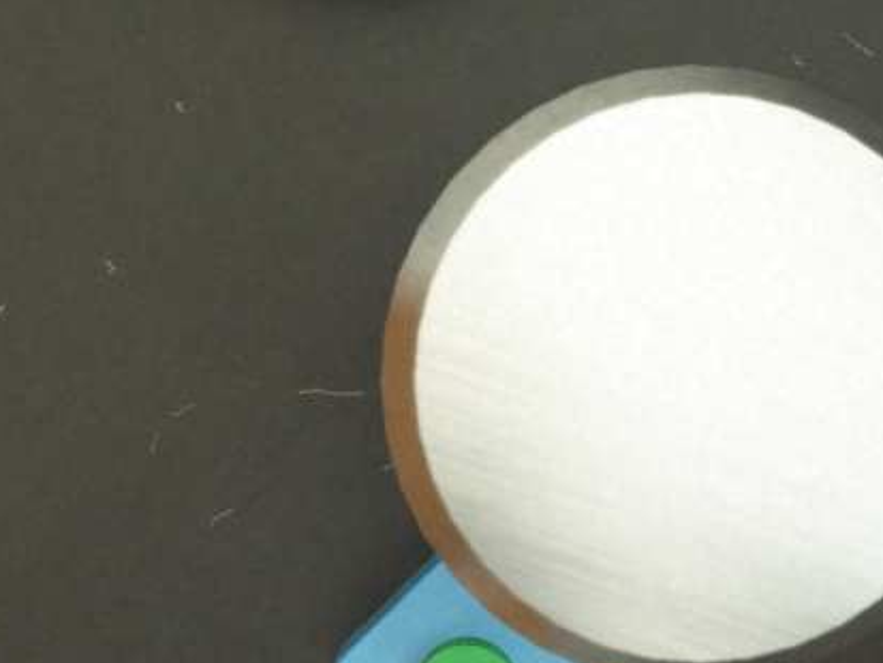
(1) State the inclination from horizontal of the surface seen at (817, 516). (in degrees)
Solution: 0
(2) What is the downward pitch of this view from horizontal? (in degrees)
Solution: 87
